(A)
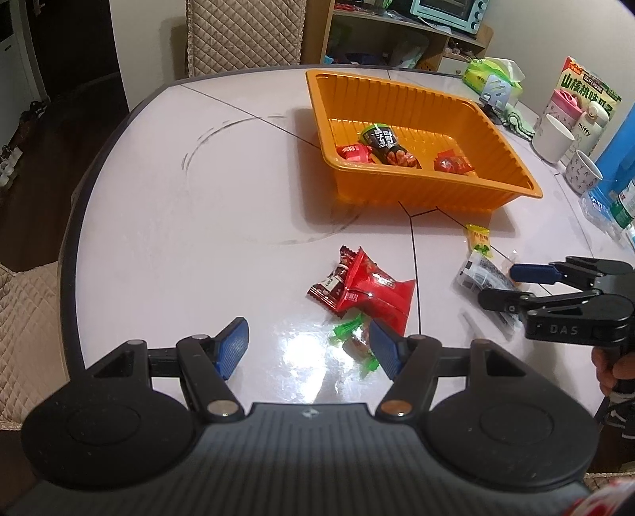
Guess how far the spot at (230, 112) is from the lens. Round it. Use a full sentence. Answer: Measured from the camera, the spot at (230, 112) is 0.38 m away.
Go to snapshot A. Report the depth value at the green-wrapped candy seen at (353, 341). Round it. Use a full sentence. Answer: Relative to the camera, the green-wrapped candy seen at (353, 341) sits at a depth of 0.21 m.
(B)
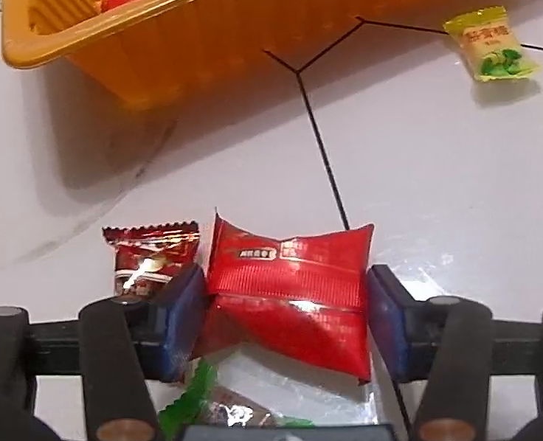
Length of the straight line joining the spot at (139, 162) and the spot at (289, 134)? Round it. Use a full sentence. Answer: As the crow flies, the spot at (139, 162) to the spot at (289, 134) is 0.07 m.
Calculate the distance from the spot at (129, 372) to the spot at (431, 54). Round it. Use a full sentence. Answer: The segment joining the spot at (129, 372) and the spot at (431, 54) has a length of 0.21 m.
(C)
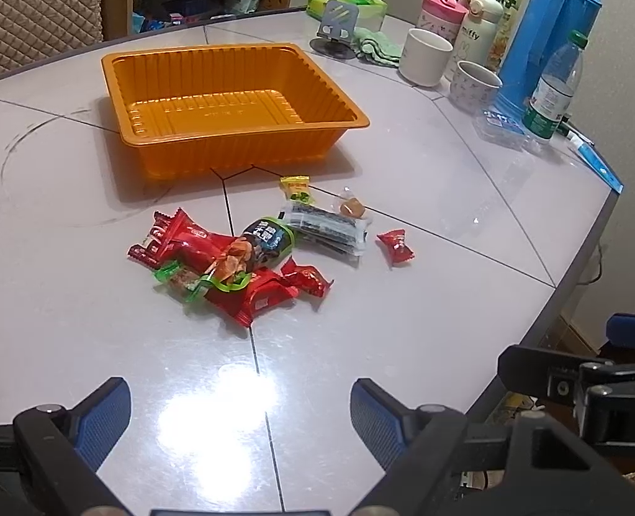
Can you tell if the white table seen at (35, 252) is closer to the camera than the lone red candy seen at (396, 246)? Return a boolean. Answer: True
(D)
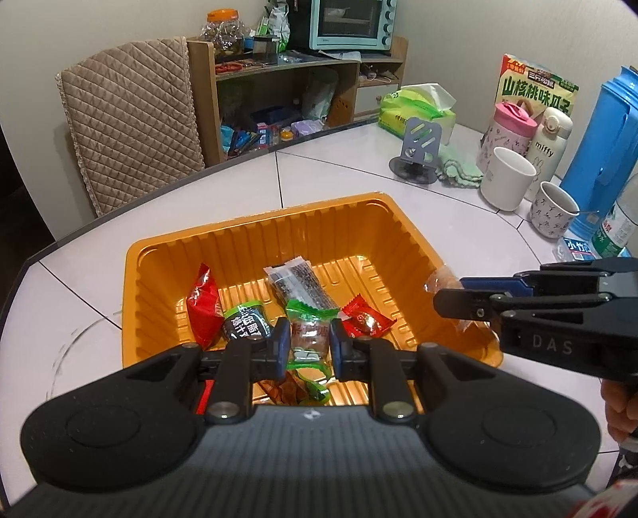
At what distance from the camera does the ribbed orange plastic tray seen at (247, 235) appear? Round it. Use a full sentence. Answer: The range from the camera to the ribbed orange plastic tray seen at (247, 235) is 0.28 m.
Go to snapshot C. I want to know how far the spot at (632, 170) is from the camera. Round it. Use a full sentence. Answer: Looking through the camera, the spot at (632, 170) is about 1.13 m away.
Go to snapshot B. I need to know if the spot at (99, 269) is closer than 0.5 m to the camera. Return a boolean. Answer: True
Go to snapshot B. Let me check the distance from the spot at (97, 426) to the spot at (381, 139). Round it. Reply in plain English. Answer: Straight-line distance, the spot at (97, 426) to the spot at (381, 139): 0.18 m.
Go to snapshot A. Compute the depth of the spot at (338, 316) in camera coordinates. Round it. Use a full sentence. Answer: The distance from the camera to the spot at (338, 316) is 0.23 m.
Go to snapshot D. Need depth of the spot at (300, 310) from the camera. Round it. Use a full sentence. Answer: In camera coordinates, the spot at (300, 310) has a depth of 0.16 m.
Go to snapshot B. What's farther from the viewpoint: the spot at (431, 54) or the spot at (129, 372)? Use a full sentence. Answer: Comparing how far the spot at (431, 54) and the spot at (129, 372) are from the camera, the farther is the spot at (431, 54).
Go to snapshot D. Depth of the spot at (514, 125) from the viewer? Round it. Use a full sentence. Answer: The camera depth at the spot at (514, 125) is 0.41 m.
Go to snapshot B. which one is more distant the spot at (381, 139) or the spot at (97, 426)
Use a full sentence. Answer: Between the spot at (97, 426) and the spot at (381, 139), the one that lies farther from the camera is the spot at (381, 139).
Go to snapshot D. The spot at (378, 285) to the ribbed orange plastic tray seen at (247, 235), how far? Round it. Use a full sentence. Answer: Going straight from the spot at (378, 285) to the ribbed orange plastic tray seen at (247, 235) covers 0.15 m.
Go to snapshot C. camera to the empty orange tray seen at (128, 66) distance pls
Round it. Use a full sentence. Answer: Along the camera's viewing axis, the empty orange tray seen at (128, 66) is 0.52 m out.
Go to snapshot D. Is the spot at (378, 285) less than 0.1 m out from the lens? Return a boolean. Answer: False
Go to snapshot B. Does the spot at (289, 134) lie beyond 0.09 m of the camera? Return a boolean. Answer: True
